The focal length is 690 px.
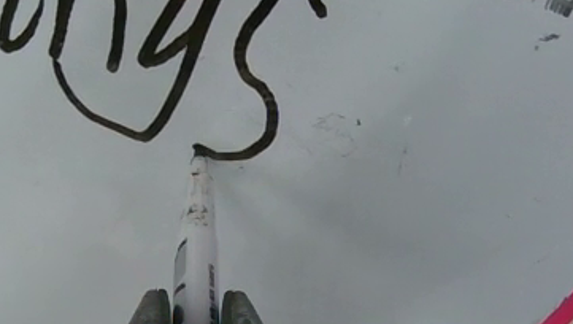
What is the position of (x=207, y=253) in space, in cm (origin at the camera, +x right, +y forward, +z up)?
(-1.8, 15.1, -2.0)

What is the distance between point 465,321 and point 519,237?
0.04m

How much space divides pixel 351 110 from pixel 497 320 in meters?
0.08

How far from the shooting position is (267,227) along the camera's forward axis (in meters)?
0.20

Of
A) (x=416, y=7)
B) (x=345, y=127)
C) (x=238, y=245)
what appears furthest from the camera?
(x=238, y=245)

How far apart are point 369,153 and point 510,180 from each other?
0.117 ft

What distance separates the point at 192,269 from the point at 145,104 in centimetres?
5.9

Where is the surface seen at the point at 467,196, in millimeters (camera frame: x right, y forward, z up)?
(47, 184, -9)

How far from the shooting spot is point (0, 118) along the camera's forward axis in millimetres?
196

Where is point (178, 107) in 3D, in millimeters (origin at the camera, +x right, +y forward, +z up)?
(-29, 183, 14)

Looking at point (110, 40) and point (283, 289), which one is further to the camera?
point (283, 289)

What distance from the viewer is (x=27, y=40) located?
0.588 ft

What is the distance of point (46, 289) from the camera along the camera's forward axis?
0.24 m

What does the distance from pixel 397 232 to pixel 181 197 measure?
63 millimetres

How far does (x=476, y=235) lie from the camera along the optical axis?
19.0 centimetres

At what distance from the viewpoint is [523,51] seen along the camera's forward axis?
0.16m

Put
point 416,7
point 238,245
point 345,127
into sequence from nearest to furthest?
point 416,7 < point 345,127 < point 238,245

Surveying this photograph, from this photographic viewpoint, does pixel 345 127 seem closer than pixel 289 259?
Yes

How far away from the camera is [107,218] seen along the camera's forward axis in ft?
0.69

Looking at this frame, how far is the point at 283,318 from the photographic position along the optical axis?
8.76 inches

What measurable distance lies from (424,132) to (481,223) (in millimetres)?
32

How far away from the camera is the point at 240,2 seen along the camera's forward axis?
16.4 cm
